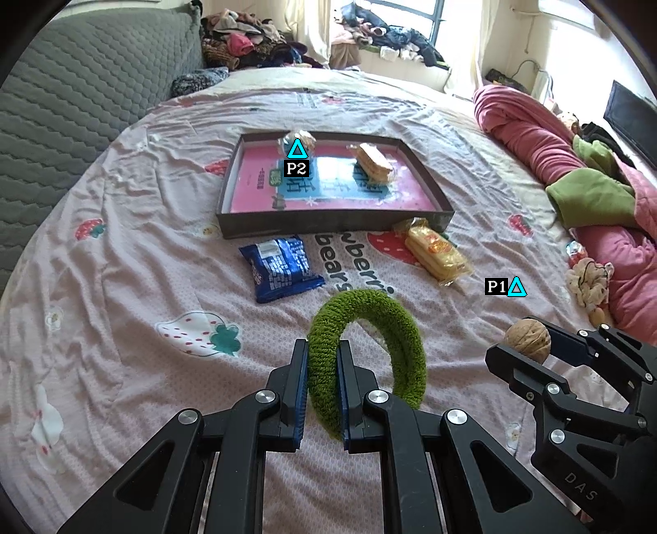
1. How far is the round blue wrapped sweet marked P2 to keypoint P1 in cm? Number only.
36.8
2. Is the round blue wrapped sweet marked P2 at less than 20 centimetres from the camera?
no
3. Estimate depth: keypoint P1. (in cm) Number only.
26.9
